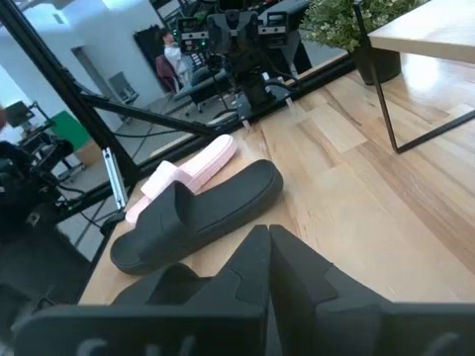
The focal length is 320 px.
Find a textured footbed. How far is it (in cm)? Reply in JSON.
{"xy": [185, 221], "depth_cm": 41.4}
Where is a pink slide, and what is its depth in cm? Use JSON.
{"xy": [194, 173], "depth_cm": 59.1}
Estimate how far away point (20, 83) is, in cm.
449.8
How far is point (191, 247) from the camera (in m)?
0.419
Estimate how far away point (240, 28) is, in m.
0.498
